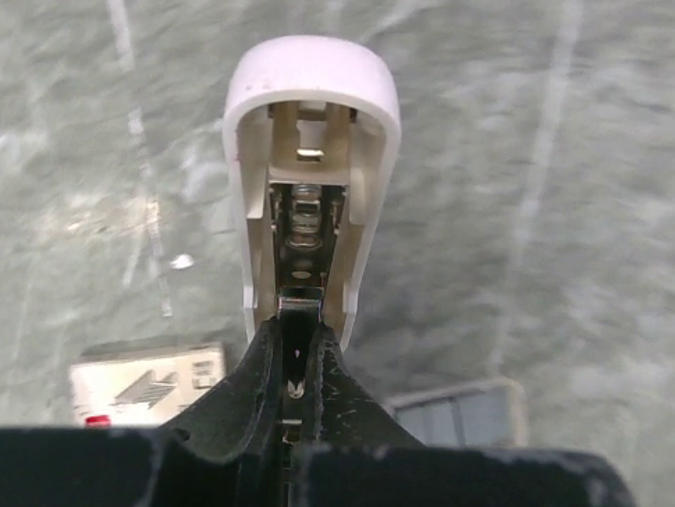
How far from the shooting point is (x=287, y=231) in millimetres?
118

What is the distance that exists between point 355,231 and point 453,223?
134mm

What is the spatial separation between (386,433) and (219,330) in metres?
0.148

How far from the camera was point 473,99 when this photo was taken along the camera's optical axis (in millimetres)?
240

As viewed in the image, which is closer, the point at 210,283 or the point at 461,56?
the point at 210,283

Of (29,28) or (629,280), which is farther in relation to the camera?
(629,280)

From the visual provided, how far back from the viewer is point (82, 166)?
207 millimetres

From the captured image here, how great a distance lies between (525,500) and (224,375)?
18.1cm

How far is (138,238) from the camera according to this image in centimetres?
21.0

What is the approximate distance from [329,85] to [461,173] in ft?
0.548

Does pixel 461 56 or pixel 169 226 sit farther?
pixel 461 56

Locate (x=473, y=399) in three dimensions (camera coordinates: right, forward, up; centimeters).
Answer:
(5.9, 23.6, -6.3)

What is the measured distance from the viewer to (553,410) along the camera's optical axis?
245 mm

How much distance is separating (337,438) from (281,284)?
6.4cm

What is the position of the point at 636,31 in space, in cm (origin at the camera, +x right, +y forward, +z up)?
(13.9, 25.8, 10.3)

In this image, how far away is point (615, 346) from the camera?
252 millimetres

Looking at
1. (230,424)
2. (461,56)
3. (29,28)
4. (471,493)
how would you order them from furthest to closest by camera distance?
(461,56) → (29,28) → (230,424) → (471,493)

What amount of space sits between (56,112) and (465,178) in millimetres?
167

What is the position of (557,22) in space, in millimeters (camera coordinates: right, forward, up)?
(99, 249, 104)

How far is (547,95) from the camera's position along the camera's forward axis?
0.247 meters

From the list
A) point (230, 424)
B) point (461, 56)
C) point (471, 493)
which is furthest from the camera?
point (461, 56)

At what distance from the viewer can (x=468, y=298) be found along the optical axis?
0.779 ft

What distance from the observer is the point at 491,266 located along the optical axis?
240 mm
